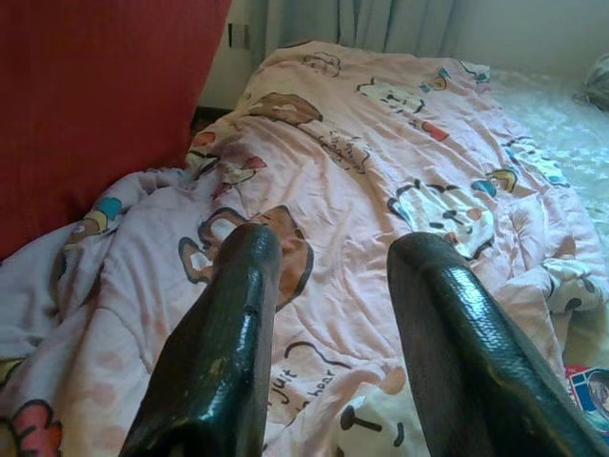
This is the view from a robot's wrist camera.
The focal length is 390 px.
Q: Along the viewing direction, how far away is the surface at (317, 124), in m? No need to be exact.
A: 0.82 m.
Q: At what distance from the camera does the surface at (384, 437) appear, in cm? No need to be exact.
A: 29 cm.
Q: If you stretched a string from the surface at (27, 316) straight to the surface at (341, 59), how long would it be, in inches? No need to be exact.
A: 42 in.
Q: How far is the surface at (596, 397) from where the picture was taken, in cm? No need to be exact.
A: 42 cm.
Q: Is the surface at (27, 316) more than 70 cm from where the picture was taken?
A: No.
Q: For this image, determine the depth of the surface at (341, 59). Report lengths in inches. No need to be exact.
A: 45 in.
